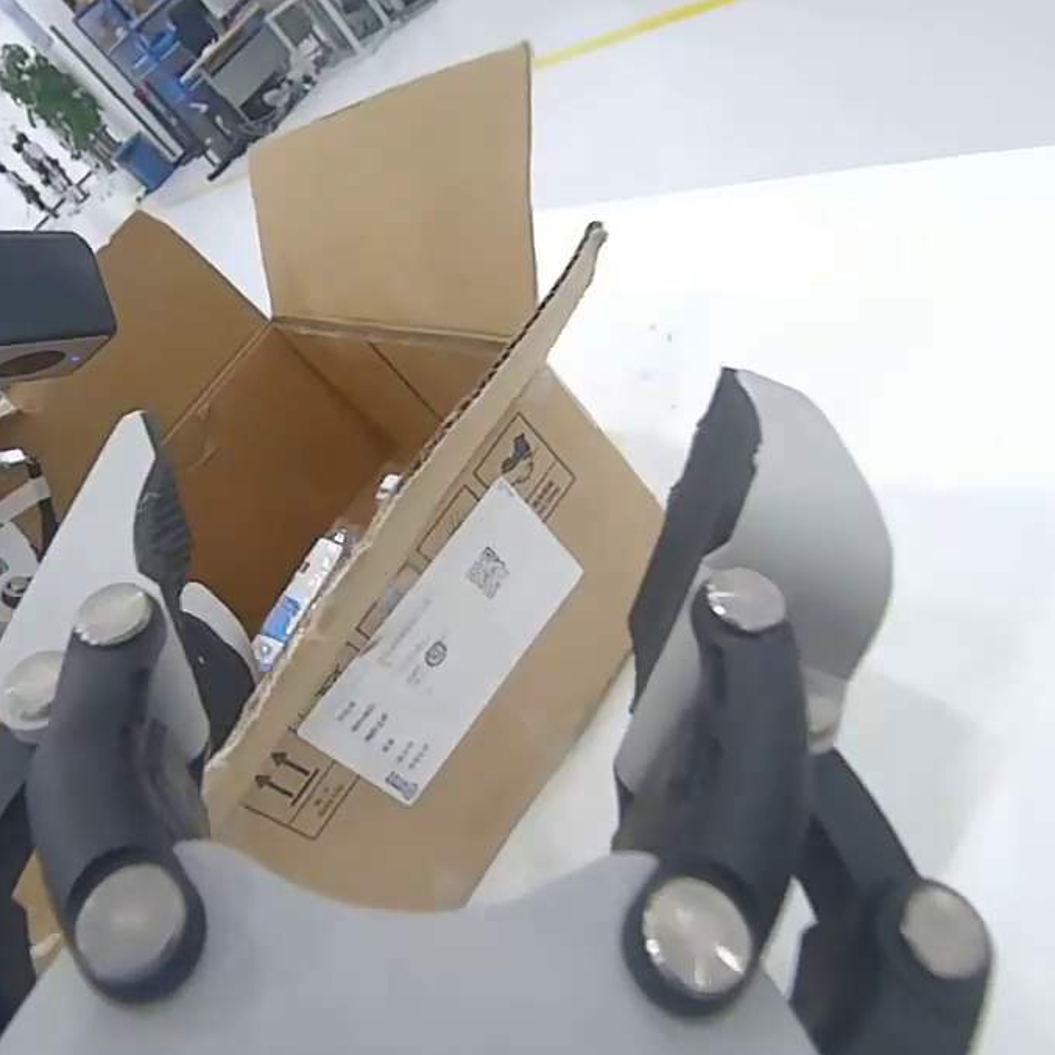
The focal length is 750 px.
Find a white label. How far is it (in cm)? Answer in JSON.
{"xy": [448, 641], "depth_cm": 31.3}
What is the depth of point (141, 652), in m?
0.08
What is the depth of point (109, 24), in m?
5.35
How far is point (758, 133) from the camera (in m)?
1.72
